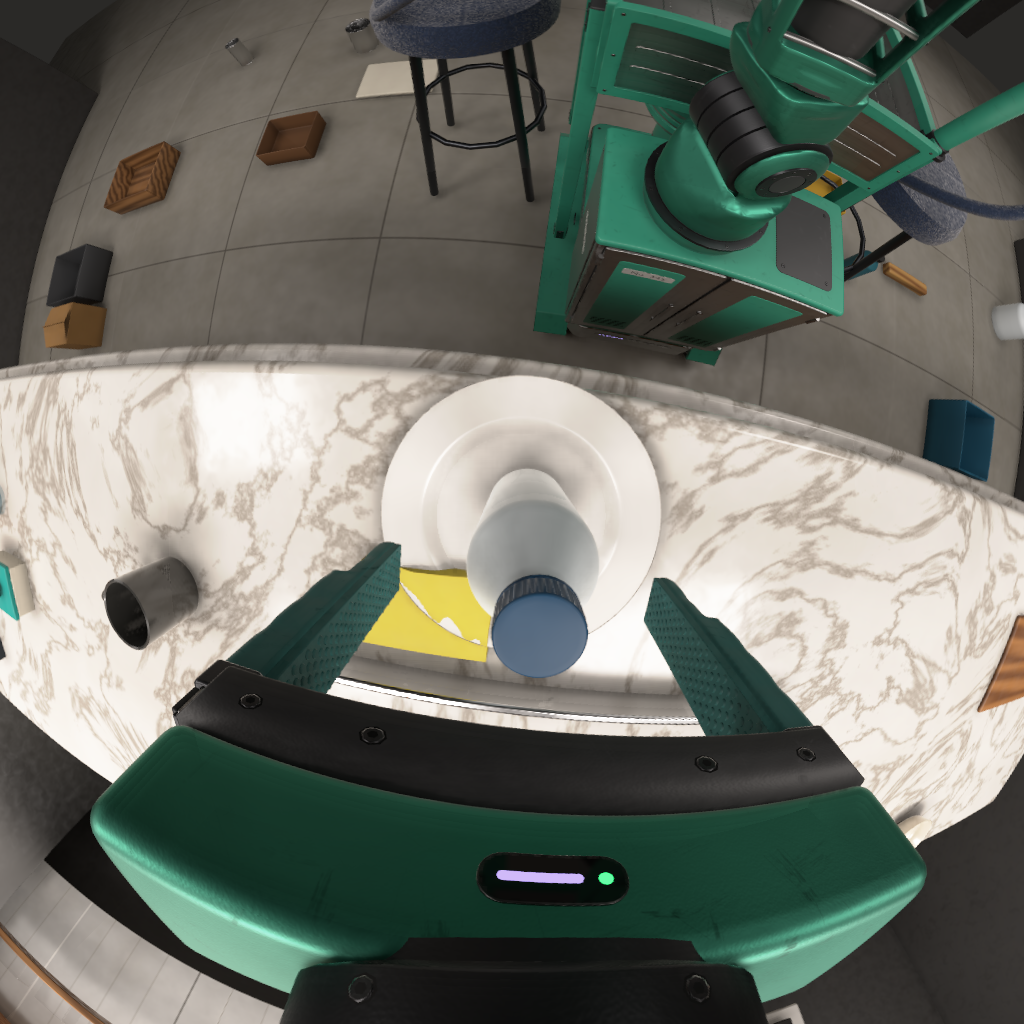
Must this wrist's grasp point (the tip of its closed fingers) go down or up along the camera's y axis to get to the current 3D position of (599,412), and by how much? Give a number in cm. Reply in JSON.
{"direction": "up", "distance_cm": 12.2}

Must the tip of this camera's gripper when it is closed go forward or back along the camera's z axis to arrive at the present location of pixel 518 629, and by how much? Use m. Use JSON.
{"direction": "back", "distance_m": 0.059}

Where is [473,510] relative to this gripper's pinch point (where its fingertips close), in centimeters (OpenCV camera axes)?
(-4.2, -3.6, 19.8)

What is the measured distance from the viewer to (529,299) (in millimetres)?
1215

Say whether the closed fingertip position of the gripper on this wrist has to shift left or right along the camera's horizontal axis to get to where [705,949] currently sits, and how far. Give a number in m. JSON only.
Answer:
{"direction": "right", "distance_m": 0.016}

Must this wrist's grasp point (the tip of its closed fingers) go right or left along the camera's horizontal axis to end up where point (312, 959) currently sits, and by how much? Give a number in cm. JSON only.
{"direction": "left", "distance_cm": 3.0}

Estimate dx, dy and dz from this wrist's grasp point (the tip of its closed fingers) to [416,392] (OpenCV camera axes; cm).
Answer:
(-9.5, -14.6, 18.4)

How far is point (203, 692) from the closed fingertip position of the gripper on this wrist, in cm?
15.7

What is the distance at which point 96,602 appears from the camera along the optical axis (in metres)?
0.457

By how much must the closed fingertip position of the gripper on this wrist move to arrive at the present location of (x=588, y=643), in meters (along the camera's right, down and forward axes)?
(0.073, 0.102, 0.230)

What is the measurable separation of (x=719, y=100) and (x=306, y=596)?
502 millimetres

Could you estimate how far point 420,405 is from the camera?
391 mm

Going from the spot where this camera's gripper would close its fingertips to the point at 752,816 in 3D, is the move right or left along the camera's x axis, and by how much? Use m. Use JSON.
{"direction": "right", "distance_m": 0.031}

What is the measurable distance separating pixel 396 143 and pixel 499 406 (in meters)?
1.439

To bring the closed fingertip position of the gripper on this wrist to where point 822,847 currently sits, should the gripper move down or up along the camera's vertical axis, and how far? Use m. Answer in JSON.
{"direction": "down", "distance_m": 0.016}

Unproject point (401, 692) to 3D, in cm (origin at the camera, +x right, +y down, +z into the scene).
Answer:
(-11.1, 18.1, 40.4)

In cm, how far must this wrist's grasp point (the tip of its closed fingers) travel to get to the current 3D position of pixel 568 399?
21.7

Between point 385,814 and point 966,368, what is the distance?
2.490 metres

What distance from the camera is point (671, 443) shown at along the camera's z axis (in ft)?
1.285

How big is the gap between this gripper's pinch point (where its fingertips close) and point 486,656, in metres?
0.241
